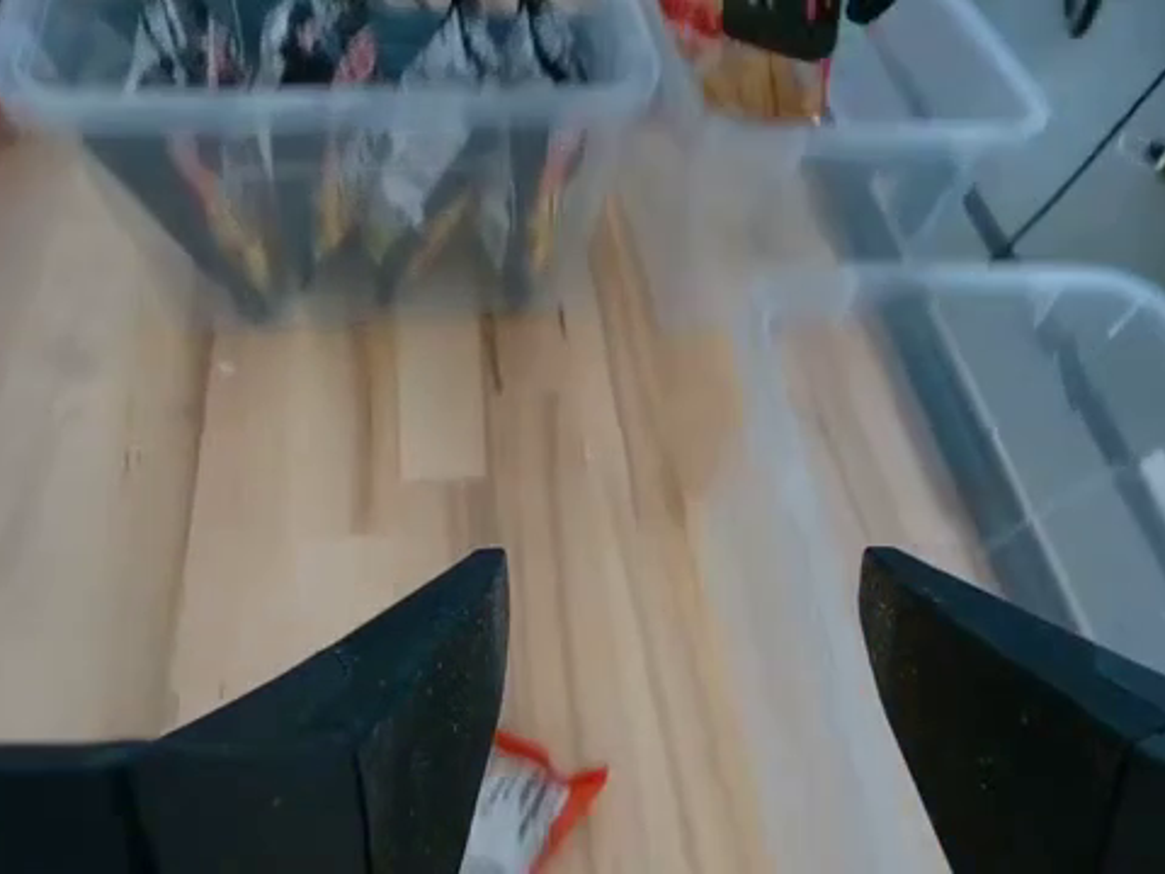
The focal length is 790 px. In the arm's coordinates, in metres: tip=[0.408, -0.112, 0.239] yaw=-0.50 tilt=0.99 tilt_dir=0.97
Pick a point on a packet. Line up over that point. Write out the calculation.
Packet: pixel (532, 804)
Going straight down, the gripper lands at: (556, 850)
Error right in the image ~ -0.011 m
Error up in the image ~ 0.011 m
Image right, in the arm's axes = (cos(yaw), sin(yaw)) = (cos(-0.50), sin(-0.50)) = (0.878, -0.479)
Image up, in the arm's axes = (-sin(yaw), cos(yaw)) = (0.479, 0.878)
Move = error right * image right + error up * image up = -0.011 * (0.878, -0.479) + 0.011 * (0.479, 0.878) = (-0.004, 0.015) m
New position = tip + move = (0.408, -0.112) + (-0.004, 0.015) = (0.404, -0.097) m
Distance to move = sqrt((-0.004)**2 + 0.015**2) = 0.016 m
Lined up to begin with (within 0.02 m)? 0.016 < 0.02, so yes
